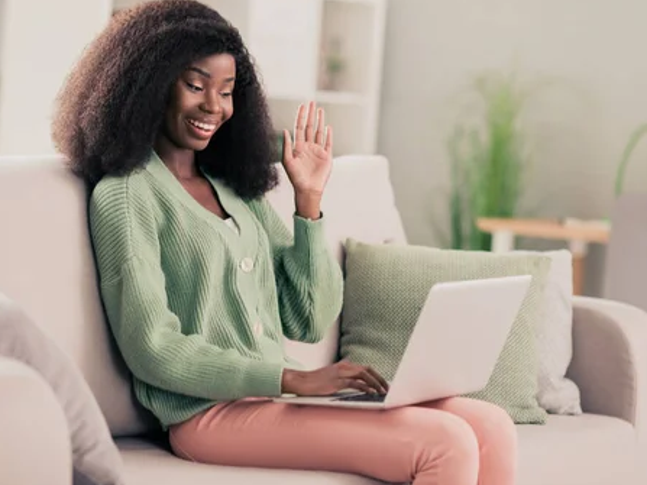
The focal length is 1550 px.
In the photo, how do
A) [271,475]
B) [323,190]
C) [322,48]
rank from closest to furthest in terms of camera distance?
[271,475] < [323,190] < [322,48]

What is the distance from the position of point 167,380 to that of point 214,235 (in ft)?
0.90

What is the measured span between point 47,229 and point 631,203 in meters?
2.39

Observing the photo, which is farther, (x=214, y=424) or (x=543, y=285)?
(x=543, y=285)

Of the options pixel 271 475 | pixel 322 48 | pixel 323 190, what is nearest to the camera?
pixel 271 475

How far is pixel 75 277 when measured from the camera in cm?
247

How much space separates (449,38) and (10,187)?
11.9 feet

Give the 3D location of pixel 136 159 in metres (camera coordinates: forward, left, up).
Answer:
(2.51, 0.30, 0.13)

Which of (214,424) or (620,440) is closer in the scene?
(214,424)

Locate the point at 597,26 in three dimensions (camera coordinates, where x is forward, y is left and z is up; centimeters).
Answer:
(547, -97, 76)

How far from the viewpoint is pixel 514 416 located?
294 centimetres

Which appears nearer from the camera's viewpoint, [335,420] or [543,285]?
[335,420]

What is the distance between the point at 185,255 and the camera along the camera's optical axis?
250cm

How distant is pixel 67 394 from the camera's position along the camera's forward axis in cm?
205

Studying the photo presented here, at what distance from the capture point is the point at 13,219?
2416 millimetres

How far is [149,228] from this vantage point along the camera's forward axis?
247 cm

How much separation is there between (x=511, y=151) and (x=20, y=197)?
3.34 m

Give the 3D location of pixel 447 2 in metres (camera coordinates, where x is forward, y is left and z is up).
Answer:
(5.89, -0.47, 0.91)

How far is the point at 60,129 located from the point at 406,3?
3.58 m

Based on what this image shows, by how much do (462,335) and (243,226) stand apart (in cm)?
48

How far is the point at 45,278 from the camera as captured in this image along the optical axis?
243 centimetres

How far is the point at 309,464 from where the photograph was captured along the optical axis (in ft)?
7.89

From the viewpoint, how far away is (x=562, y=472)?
283 centimetres
